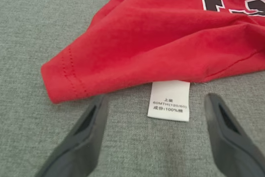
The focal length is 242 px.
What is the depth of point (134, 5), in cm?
17.1
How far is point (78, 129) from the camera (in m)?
0.086
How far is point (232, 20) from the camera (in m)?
0.187
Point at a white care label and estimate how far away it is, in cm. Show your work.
Pixel: (170, 100)
Edge pixels: (150, 97), (188, 102)
Size in pixels = sqrt((188 - 150)^2 + (102 - 97)^2) = 38 px
True size: about 2.4 cm
Depth = focal length * true size / size in pixels = 242 * 2.4 / 38 = 15.3 cm
